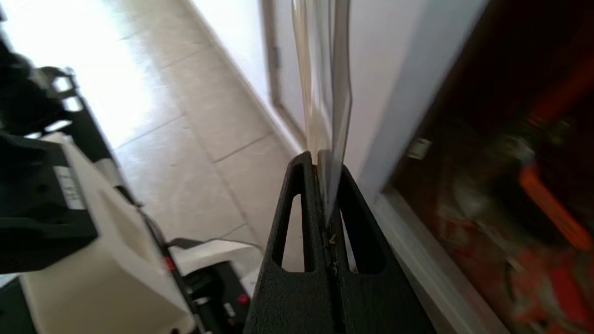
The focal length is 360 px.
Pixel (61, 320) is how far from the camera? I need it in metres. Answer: 0.264 metres.
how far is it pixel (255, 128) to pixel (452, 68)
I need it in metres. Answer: 1.244 metres.
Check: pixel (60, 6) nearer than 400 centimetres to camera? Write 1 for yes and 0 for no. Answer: 1
